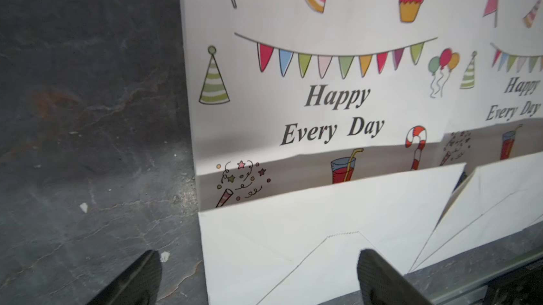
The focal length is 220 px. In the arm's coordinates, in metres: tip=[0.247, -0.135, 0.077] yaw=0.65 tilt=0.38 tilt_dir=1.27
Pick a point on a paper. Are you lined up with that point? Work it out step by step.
Paper: at (283, 244)
Spot straight below the gripper: (228, 196)
Error right in the picture ≈ 0.044 m
Error up in the picture ≈ -0.047 m
Picture right, in the arm's axes = (cos(yaw), sin(yaw)) = (cos(0.65), sin(0.65)) = (0.796, 0.605)
Picture up, in the arm's axes = (-sin(yaw), cos(yaw)) = (-0.605, 0.796)
Move = error right · picture right + error up · picture up = 0.044 · (0.796, 0.605) + (-0.047) · (-0.605, 0.796) = (0.063, -0.011) m
Goal = tip + move = (0.247, -0.135) + (0.063, -0.011) = (0.310, -0.146) m
Length of the move = √(0.063² + (-0.011)²) = 0.064 m
Lined up (within 0.02 m)? 0.064 ≥ 0.02, so no
